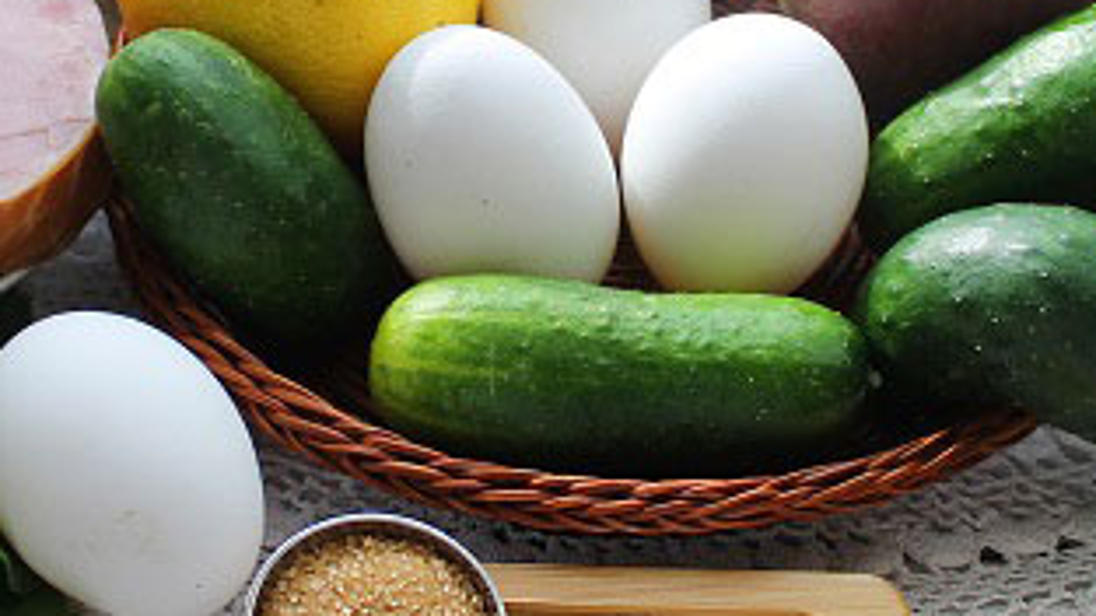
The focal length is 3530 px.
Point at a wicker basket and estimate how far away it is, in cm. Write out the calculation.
Pixel: (540, 491)
Edges: (141, 302), (1010, 442)
Span in the image = √((1010 - 141)² + (442 - 302)²) = 880 px
Actual span ≈ 14.9 cm
Depth = focal length · actual span / span in the image = 3530 · 14.9 / 880 = 59.8 cm
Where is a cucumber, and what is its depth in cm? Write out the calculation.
Pixel: (618, 376)
Edges: (372, 362), (866, 393)
Span in the image = √((866 - 372)² + (393 - 362)²) = 495 px
Actual span ≈ 8.4 cm
Depth = focal length · actual span / span in the image = 3530 · 8.4 / 495 = 59.9 cm
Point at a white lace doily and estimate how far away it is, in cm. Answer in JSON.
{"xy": [1045, 505], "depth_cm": 62.3}
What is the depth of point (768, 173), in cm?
61.2
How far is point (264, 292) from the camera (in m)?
0.620
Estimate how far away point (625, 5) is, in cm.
64.1
